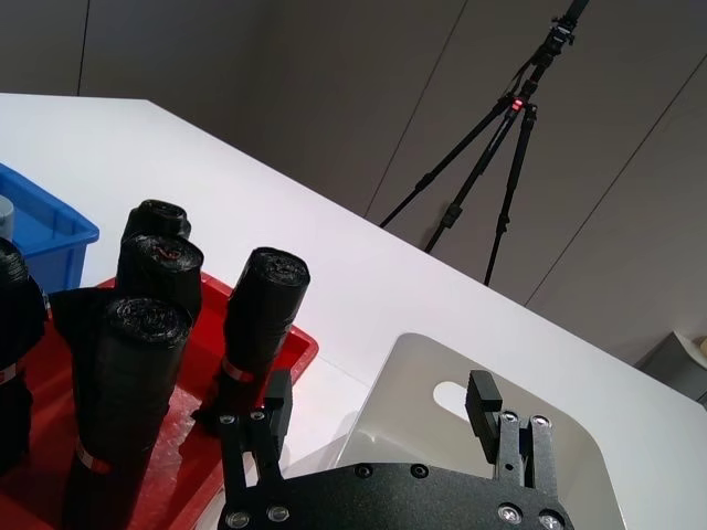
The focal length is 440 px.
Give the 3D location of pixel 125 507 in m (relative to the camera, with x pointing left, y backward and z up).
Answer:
(0.136, -0.254, -0.142)

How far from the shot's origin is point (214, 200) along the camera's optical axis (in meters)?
0.729

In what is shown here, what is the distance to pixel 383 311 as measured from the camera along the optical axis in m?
0.667

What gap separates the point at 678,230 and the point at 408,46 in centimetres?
136.3

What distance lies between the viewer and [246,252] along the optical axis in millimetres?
647

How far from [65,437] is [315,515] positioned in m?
0.281

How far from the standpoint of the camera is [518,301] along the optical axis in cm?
210.5

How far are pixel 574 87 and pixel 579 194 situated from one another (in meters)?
0.432

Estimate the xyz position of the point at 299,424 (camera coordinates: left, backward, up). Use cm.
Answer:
(5.3, -41.2, -14.9)

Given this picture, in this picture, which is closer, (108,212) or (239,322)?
(239,322)

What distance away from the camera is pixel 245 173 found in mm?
854

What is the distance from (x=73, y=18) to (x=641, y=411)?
1874mm

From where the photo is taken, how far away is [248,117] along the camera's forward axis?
2.228 metres

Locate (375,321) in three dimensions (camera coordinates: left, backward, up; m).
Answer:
(-0.029, -0.631, -0.079)

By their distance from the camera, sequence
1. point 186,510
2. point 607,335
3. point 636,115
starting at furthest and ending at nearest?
1. point 607,335
2. point 636,115
3. point 186,510

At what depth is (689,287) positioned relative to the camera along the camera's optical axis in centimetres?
183.5

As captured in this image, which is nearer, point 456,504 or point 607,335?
point 456,504

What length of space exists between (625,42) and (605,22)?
0.104m

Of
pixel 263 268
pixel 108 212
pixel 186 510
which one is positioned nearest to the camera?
pixel 186 510

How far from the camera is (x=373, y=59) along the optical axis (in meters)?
1.921

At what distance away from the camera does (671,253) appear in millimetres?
1806

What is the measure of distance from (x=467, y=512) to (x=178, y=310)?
16.6 cm

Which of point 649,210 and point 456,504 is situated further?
point 649,210
